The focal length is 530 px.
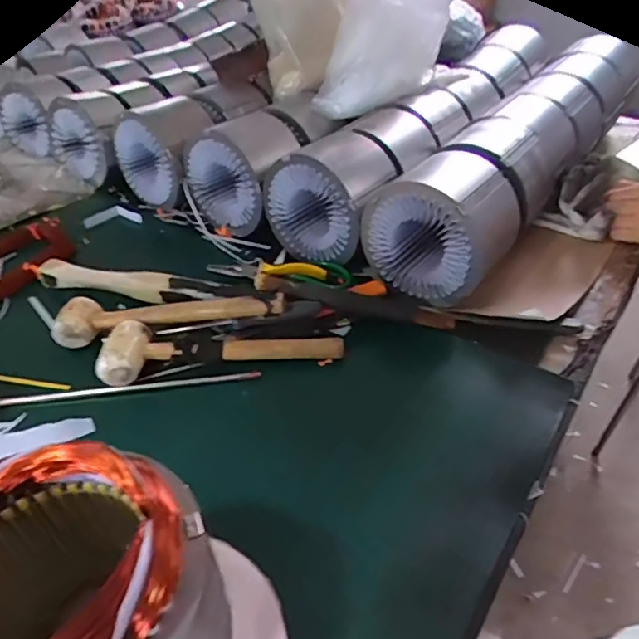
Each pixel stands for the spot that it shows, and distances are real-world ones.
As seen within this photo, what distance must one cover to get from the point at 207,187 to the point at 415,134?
0.330 meters

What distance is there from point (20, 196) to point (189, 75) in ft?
1.404

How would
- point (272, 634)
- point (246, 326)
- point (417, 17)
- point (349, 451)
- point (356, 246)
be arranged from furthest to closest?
point (417, 17), point (356, 246), point (246, 326), point (349, 451), point (272, 634)

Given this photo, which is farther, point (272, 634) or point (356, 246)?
point (356, 246)

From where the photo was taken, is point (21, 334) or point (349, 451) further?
point (21, 334)

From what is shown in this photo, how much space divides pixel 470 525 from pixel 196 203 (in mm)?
621

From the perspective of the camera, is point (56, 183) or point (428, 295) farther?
point (56, 183)

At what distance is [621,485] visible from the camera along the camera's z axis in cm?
133.2

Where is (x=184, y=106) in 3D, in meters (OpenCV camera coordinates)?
(-0.215, -0.339, 0.843)

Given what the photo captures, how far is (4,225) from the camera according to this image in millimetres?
848

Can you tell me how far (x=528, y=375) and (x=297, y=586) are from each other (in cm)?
31.1

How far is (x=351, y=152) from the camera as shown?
750 mm

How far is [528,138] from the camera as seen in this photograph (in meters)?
0.683

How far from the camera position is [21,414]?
0.547 meters

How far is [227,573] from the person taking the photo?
39.7 centimetres

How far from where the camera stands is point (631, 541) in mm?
1221

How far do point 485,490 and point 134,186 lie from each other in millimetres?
735

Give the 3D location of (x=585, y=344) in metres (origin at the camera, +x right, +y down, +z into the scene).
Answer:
(0.304, 0.029, 0.604)

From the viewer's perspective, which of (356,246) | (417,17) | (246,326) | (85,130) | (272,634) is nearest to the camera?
(272,634)

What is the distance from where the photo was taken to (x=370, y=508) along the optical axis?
47.7 cm

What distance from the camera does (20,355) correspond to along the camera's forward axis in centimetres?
61.9

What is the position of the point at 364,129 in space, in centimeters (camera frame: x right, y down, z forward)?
(6.2, -26.1, 72.8)

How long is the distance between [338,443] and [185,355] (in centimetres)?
18.7
